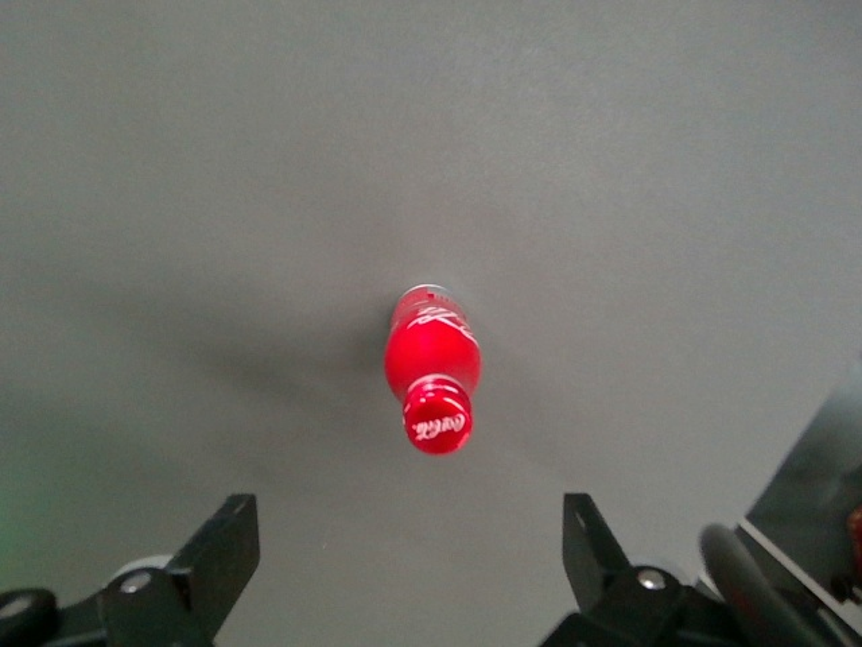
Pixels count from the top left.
Q1. Robot, how far are your fingertips from the red cap at column 438, row 418? Tell me briefly.
A1. Measured from the fingertips, the red cap at column 438, row 418 is 2.3 in away.

